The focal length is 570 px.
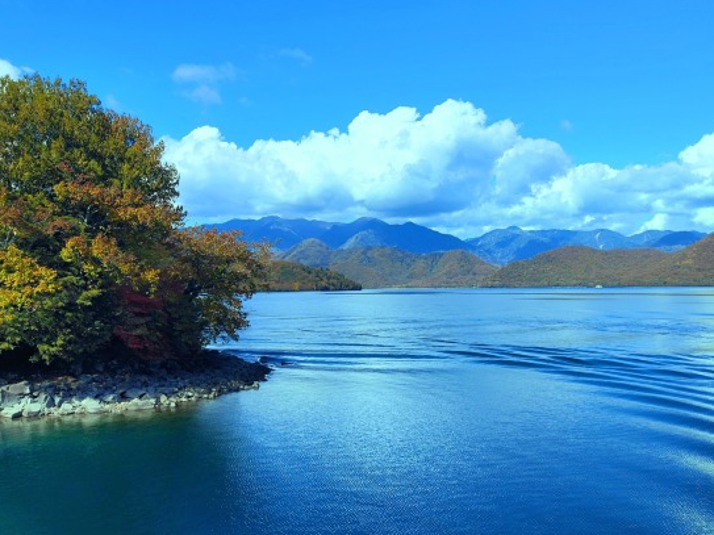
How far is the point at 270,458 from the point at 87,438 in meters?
9.37

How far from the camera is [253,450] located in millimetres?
25261

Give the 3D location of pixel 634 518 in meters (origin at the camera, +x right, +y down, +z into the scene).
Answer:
(8.54, 7.72, 17.31)

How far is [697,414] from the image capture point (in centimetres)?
2950

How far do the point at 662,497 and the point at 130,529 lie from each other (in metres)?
17.1

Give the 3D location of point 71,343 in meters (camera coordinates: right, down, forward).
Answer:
(-15.77, 4.22, 32.03)

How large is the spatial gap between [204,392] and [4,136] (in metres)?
19.7

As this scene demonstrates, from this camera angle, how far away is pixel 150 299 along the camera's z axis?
37.3 meters

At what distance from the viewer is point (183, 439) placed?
2692 cm

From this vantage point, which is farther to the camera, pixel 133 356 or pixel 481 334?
pixel 481 334

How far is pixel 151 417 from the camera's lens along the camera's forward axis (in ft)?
102

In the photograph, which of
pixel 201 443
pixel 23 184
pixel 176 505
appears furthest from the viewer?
pixel 23 184

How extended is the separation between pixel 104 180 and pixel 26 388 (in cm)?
1372

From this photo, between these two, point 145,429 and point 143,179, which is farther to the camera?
point 143,179

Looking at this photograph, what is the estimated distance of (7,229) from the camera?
103 feet

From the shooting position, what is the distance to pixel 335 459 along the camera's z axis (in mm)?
23689

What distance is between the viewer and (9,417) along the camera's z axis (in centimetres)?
3016

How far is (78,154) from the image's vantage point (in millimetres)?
35571

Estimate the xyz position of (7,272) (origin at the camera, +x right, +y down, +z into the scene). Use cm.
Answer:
(-1836, 27, 3046)

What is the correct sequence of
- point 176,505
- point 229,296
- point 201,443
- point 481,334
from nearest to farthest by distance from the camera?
point 176,505, point 201,443, point 229,296, point 481,334

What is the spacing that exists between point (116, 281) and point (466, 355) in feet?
113

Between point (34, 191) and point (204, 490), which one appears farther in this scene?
point (34, 191)

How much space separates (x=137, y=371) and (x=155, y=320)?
3.42 m
